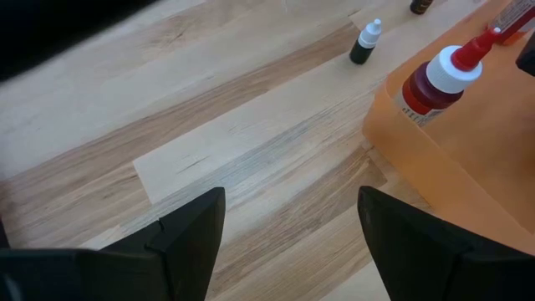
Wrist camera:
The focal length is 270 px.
To center the gripper on the red bottle at pixel <435, 81>, go left or right?

right

Along the gripper's pointing direction, how far is the fingertip plane from the red bottle at pixel <435, 81>? [cm]

8.3

